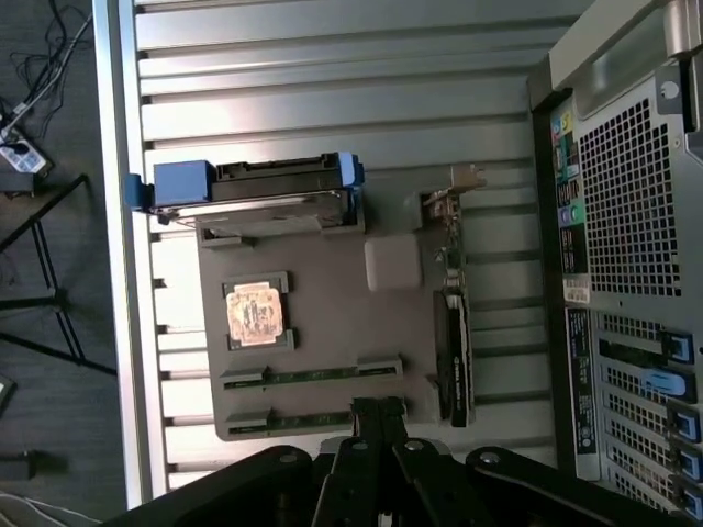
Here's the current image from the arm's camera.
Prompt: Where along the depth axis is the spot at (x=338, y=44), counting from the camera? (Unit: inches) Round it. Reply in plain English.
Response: Measured from the camera, the spot at (x=338, y=44) is 15 in away.

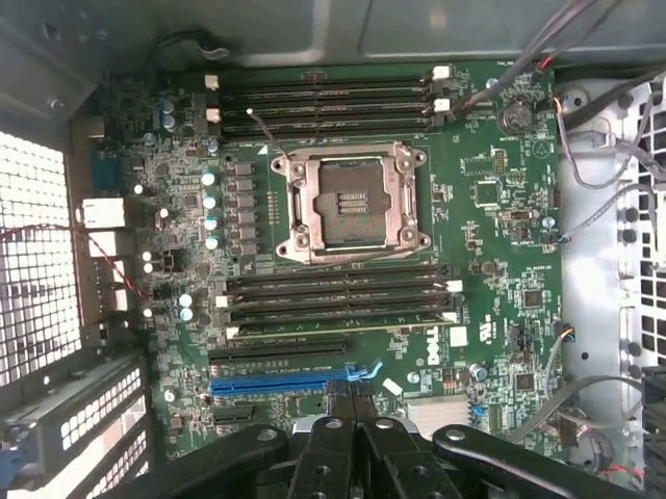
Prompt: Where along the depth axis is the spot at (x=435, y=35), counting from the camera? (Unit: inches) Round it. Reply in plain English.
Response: Measured from the camera, the spot at (x=435, y=35) is 10 in away.

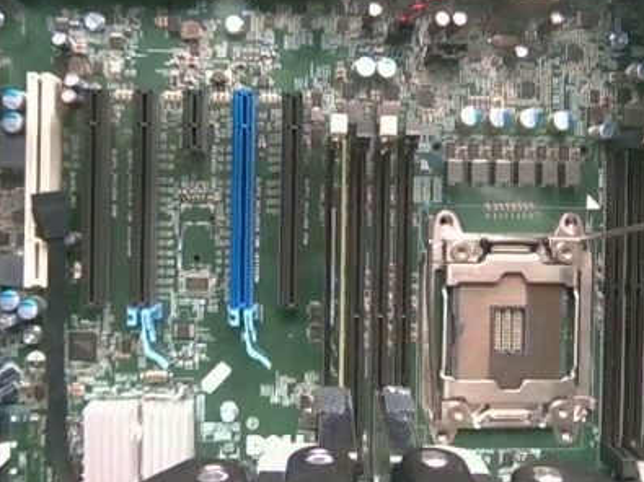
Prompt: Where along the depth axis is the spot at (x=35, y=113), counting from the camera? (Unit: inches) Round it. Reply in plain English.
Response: Measured from the camera, the spot at (x=35, y=113) is 10 in away.

